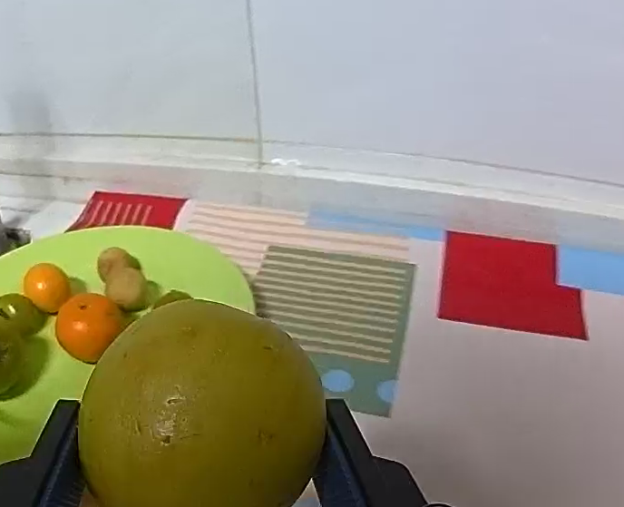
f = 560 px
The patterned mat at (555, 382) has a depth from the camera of 303 mm.
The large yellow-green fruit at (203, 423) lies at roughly 87 mm from the camera.
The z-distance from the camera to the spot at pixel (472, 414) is 285 mm.
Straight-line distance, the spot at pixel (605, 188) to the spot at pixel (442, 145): 131 mm.
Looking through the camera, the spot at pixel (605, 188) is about 376 mm away.
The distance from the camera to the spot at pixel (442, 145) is 396 mm.
